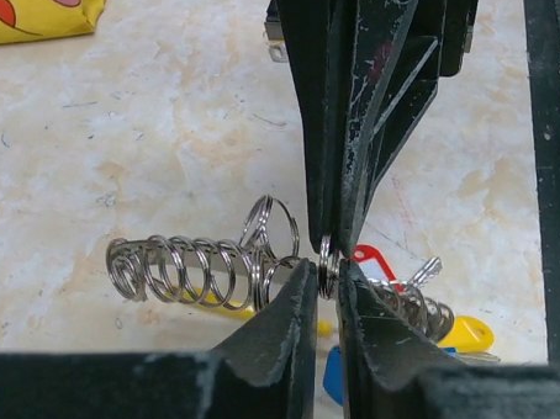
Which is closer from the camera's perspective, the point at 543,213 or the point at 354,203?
the point at 354,203

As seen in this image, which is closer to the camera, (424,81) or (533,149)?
(424,81)

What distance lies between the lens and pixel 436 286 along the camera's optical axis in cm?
26.2

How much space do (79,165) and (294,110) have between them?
152mm

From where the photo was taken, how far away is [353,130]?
13.4 centimetres

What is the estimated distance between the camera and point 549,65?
0.408 metres

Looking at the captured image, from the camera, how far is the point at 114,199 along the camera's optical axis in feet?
1.020

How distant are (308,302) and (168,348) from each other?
0.482 feet

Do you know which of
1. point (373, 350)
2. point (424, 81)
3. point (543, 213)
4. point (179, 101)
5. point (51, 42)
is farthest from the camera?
point (51, 42)

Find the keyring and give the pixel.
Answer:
[191,271]

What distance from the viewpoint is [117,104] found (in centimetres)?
36.9

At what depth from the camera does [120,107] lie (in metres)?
0.367

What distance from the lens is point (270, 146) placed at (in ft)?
1.100

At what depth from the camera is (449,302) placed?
10.04 inches

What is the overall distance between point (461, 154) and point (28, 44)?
1.189 ft

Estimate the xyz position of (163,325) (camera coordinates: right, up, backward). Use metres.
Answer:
(-0.060, -0.060, -0.255)

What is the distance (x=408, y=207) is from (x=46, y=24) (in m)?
0.332

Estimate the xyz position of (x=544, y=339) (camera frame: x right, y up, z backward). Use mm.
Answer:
(138, -68, -239)

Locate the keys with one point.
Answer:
(418, 285)
